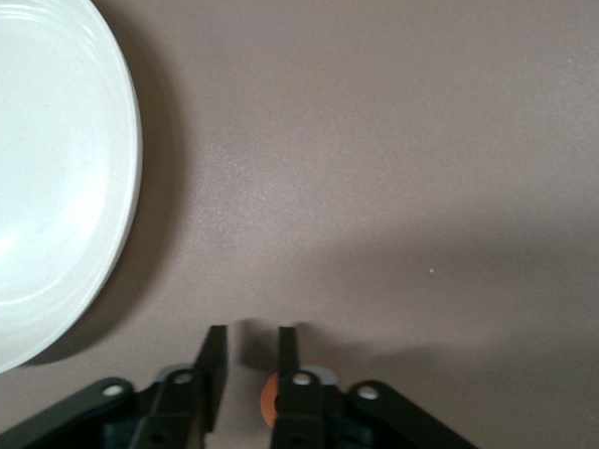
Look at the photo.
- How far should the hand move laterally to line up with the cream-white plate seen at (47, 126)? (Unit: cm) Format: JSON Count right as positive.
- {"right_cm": -10}
